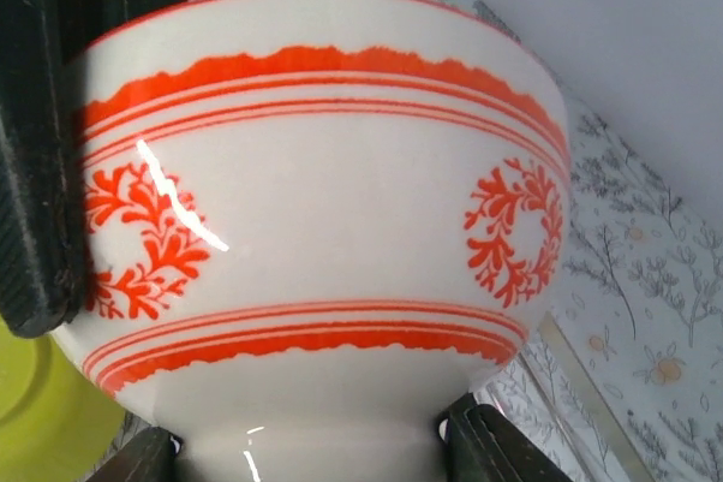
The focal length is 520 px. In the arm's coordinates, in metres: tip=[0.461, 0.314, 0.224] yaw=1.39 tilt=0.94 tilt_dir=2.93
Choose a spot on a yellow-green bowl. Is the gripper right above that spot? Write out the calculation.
Yellow-green bowl: pixel (9, 426)
Spot straight below the gripper: (299, 455)
Gap right in the picture ~ -0.128 m
Gap up in the picture ~ 0.033 m
Picture right, in the arm's axes = (cos(yaw), sin(yaw)) = (cos(1.39), sin(1.39)) = (0.180, 0.984)
Picture up, in the arm's axes = (-sin(yaw), cos(yaw)) = (-0.984, 0.180)
Move = gap right * picture right + gap up * picture up = -0.128 * (0.180, 0.984) + 0.033 * (-0.984, 0.180) = (-0.056, -0.120) m
Target = tip + move = (0.461, 0.314) + (-0.056, -0.120) = (0.405, 0.194) m
Length of the move = sqrt((-0.056)**2 + (-0.120)**2) = 0.132 m
Lined up (within 0.02 m)? 0.132 >= 0.02, so no
